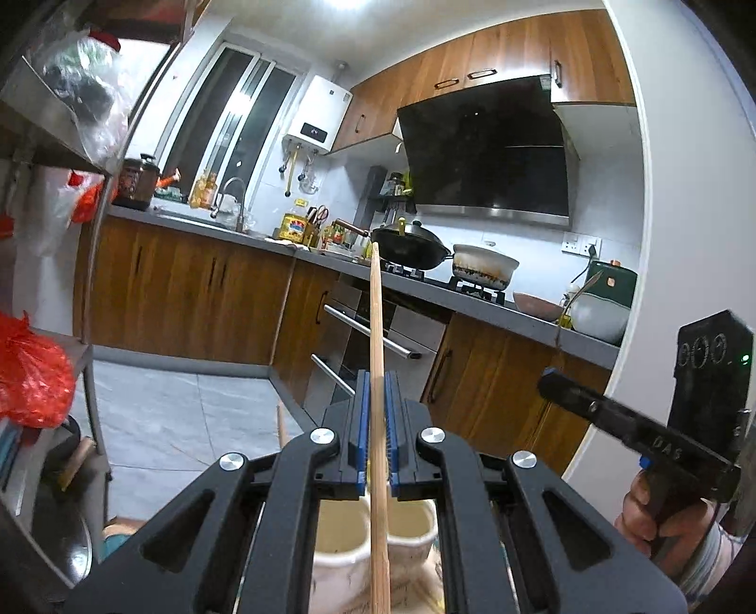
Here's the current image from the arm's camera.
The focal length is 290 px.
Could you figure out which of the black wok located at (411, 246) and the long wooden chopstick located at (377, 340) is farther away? The farther one is the black wok.
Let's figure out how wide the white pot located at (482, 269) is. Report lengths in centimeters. That'd be about 12.1 centimeters.
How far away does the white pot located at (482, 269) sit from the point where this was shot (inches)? That's 35.4 inches.
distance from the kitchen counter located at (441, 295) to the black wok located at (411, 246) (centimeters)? It's about 50.1 centimeters.
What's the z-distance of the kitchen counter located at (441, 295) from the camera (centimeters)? Close to 71.5 centimeters.
